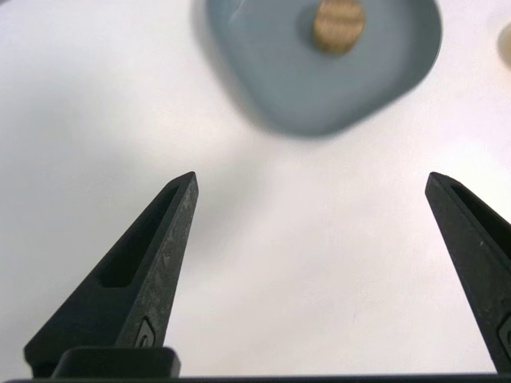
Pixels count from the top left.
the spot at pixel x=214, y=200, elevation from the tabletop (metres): 0.000
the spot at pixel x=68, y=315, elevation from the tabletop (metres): 0.180
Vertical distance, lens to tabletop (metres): 0.247
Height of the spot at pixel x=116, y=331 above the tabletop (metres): 0.183
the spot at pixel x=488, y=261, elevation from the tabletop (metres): 0.158
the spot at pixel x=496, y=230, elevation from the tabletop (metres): 0.152
